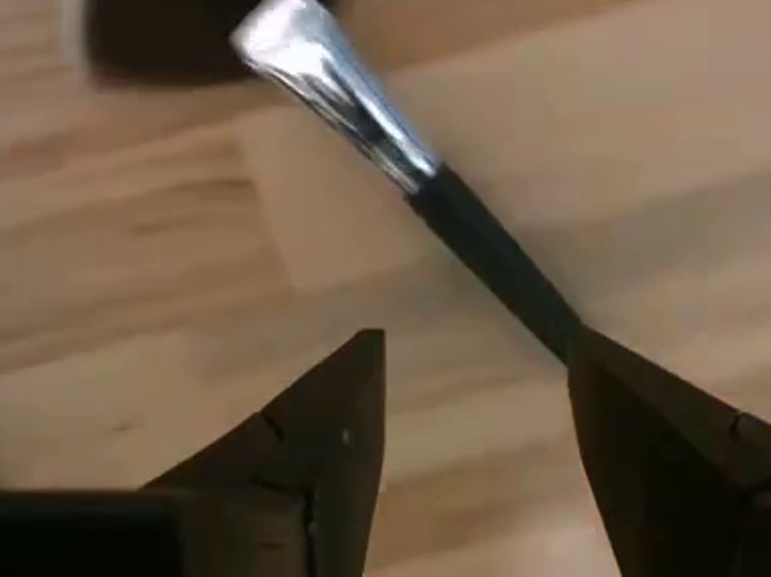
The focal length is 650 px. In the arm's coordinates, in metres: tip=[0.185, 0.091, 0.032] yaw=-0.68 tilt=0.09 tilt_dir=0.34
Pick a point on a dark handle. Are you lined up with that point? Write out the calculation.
Dark handle: at (447, 204)
Going straight down, the gripper lands at: (456, 275)
Error right in the picture ≈ -0.002 m
Error up in the picture ≈ 0.019 m
Picture right, in the arm's axes = (cos(yaw), sin(yaw)) = (cos(-0.68), sin(-0.68)) = (0.778, -0.629)
Picture up, in the arm's axes = (-sin(yaw), cos(yaw)) = (0.629, 0.778)
Move = error right * picture right + error up * picture up = -0.002 * (0.778, -0.629) + 0.019 * (0.629, 0.778) = (0.010, 0.016) m
Goal = tip + move = (0.185, 0.091) + (0.010, 0.016) = (0.195, 0.107) m
Distance to move = sqrt(0.010^2 + 0.016^2) = 0.019 m
Lined up (within 0.02 m)? 0.019 < 0.02, so yes
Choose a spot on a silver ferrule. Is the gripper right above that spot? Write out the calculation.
Silver ferrule: at (290, 43)
Going straight down, the gripper lands at: (456, 275)
Error right in the picture ≈ -0.035 m
Error up in the picture ≈ 0.053 m
Picture right, in the arm's axes = (cos(yaw), sin(yaw)) = (cos(-0.68), sin(-0.68)) = (0.778, -0.629)
Picture up, in the arm's axes = (-sin(yaw), cos(yaw)) = (0.629, 0.778)
Move = error right * picture right + error up * picture up = -0.035 * (0.778, -0.629) + 0.053 * (0.629, 0.778) = (0.006, 0.063) m
Goal = tip + move = (0.185, 0.091) + (0.006, 0.063) = (0.191, 0.154) m
Distance to move = sqrt(0.006^2 + 0.063^2) = 0.063 m
Lined up (within 0.02 m)? 0.063 >= 0.02, so no
